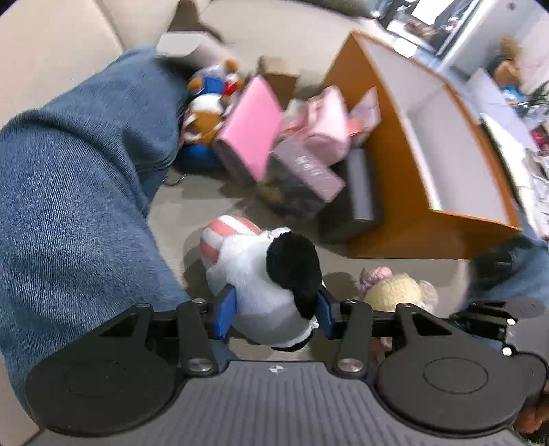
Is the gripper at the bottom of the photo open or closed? The gripper looks open, with its dark fingers spread apart.
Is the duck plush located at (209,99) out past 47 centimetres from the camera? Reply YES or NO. NO.
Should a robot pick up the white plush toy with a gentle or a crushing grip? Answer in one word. Gentle
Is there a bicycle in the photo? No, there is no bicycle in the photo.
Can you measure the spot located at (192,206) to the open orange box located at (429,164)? 38.8 centimetres.
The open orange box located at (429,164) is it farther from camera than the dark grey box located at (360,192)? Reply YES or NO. YES.
